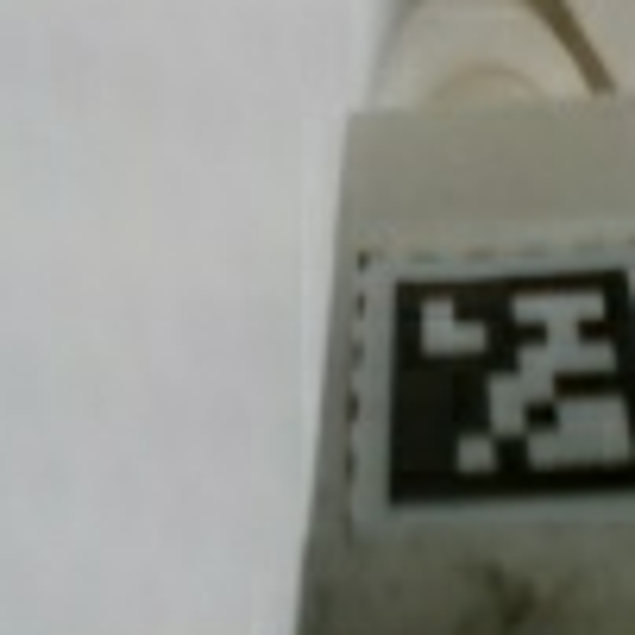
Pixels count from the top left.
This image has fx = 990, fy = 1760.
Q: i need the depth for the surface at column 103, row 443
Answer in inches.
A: 6.2 in
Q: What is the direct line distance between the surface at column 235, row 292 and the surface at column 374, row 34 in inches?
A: 1.2 in
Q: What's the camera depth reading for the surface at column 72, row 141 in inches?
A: 5.9 in
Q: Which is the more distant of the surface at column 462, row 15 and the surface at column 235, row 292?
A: the surface at column 235, row 292
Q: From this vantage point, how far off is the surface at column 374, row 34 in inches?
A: 5.7 in
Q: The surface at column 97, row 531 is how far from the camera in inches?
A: 6.3 in
